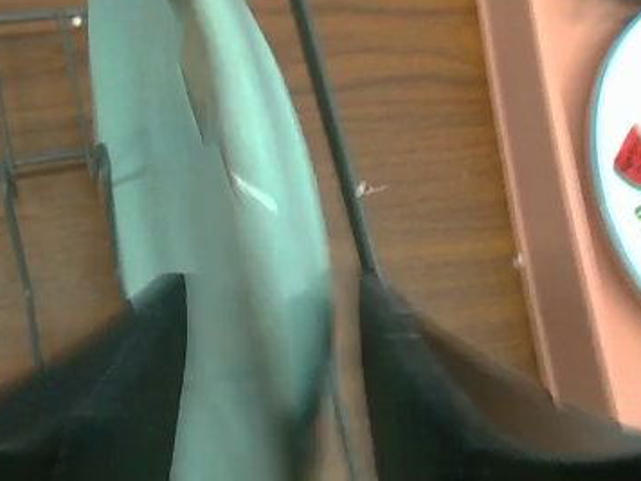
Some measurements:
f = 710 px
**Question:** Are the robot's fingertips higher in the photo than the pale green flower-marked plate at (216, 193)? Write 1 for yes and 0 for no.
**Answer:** 0

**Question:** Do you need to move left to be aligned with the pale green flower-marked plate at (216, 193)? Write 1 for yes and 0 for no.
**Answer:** 1

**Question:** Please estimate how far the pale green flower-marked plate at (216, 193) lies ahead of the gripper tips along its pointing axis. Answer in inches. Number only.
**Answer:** 0.4

